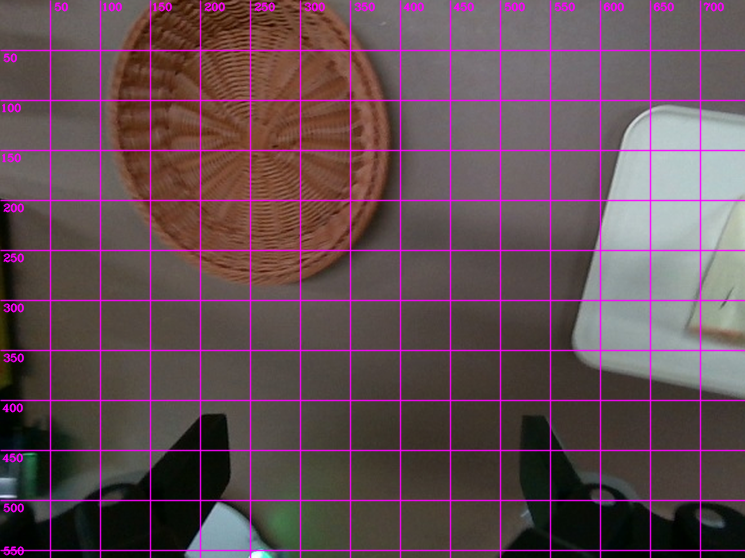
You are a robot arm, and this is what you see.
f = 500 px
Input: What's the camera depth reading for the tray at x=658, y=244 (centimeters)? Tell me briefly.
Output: About 48.6 centimeters.
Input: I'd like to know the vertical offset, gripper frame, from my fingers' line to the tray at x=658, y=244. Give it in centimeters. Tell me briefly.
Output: Looks like 1.7 centimeters up.
